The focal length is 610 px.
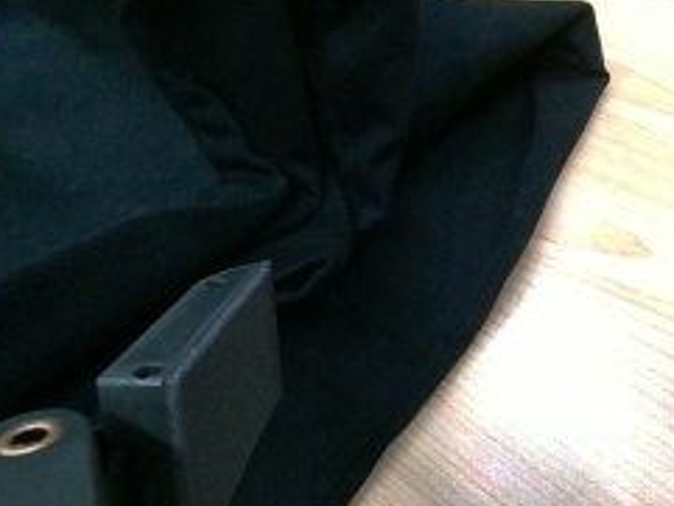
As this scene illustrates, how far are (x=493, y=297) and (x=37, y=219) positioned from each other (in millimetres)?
139

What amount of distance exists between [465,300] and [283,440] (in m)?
0.054

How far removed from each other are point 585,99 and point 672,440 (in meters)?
0.109

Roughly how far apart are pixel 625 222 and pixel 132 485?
13.7 centimetres

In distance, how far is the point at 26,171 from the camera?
8.14 inches

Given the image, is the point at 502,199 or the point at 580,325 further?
the point at 502,199

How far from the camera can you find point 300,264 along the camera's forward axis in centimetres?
15.0

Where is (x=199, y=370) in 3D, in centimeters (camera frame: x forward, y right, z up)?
(7.2, -1.5, -1.3)

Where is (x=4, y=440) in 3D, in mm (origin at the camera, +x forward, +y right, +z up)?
(65, -33, -19)

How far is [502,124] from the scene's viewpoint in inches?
7.22

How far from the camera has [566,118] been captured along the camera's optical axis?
17.8 cm

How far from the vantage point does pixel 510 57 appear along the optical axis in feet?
0.594

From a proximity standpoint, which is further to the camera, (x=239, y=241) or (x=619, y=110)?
(x=619, y=110)

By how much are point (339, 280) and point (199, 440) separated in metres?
0.092

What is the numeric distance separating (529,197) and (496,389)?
55mm

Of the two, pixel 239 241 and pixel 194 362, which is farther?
pixel 239 241

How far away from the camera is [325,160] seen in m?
0.154

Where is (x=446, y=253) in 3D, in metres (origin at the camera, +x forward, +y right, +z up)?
(0.159, 0.029, 0.000)

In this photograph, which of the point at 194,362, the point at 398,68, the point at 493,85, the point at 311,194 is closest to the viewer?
the point at 194,362

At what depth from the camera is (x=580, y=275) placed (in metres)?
0.150

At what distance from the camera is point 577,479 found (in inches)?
4.68

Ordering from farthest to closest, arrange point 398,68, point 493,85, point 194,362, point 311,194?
1. point 493,85
2. point 311,194
3. point 398,68
4. point 194,362

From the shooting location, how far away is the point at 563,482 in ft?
0.391
